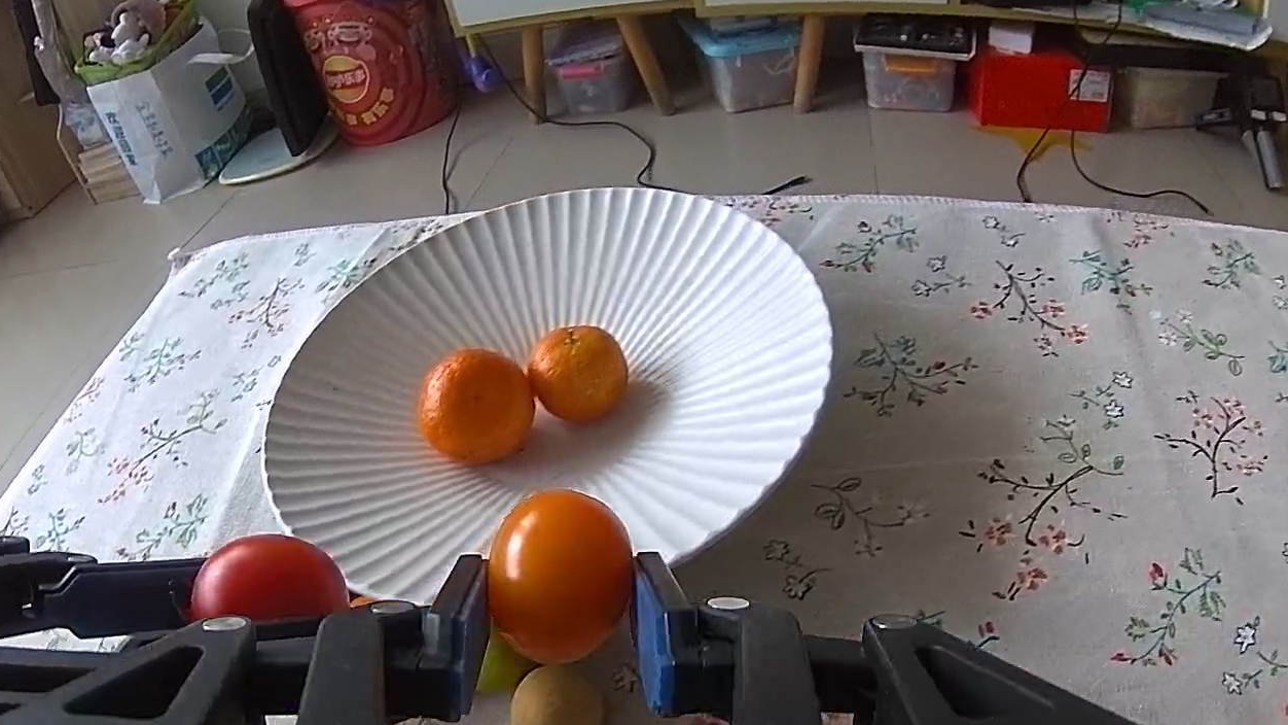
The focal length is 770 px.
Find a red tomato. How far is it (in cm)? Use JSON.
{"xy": [257, 576], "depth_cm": 16.0}
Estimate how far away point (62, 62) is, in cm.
128.2
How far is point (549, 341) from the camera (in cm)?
28.0
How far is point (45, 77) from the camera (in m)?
1.361
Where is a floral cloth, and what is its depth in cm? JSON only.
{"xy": [1098, 445], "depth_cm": 23.0}
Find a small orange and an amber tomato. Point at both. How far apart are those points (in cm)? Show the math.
Small orange: at (474, 408), depth ≈ 26.3 cm
Amber tomato: at (561, 557), depth ≈ 13.5 cm
Offset in the image plane ≈ 3.8 cm
Depth offset = 26.3 − 13.5 = 12.8 cm
Distance = √(offset in the image plane² + depth offset²) = √(3.8² + 12.8²) = 13.4 cm
